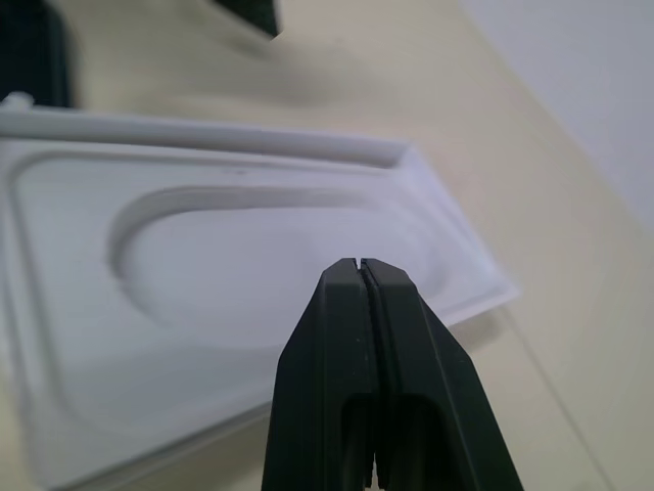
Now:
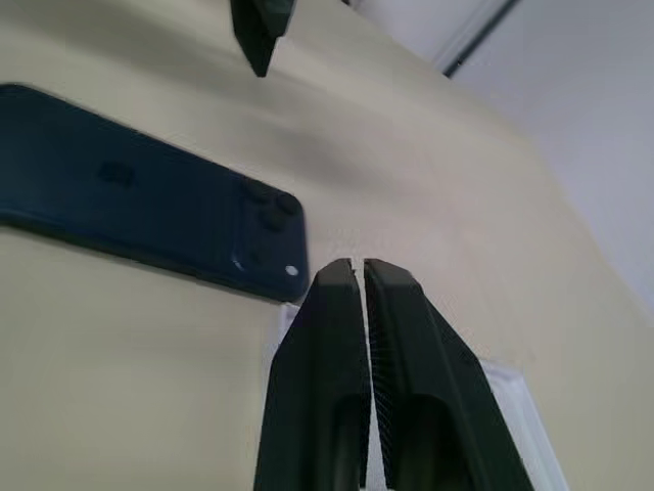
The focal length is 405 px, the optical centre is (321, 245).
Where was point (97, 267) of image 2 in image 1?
out of view
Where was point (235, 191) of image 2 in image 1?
out of view
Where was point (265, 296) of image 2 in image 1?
out of view
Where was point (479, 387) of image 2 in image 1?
on the gripper
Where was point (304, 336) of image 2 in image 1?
on the gripper
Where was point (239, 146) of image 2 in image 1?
out of view
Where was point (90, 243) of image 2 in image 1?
out of view
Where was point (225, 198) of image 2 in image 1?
out of view
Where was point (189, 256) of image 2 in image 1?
out of view
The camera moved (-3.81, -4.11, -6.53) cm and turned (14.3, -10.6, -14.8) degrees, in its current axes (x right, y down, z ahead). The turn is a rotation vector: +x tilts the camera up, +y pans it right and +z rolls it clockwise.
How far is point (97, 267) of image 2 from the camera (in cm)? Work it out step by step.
Same point in image 1: out of view, so can't triangulate
Estimated depth ≈ 15.4 cm
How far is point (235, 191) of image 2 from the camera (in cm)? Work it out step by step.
Same point in image 1: out of view, so can't triangulate
Estimated depth ≈ 21.6 cm
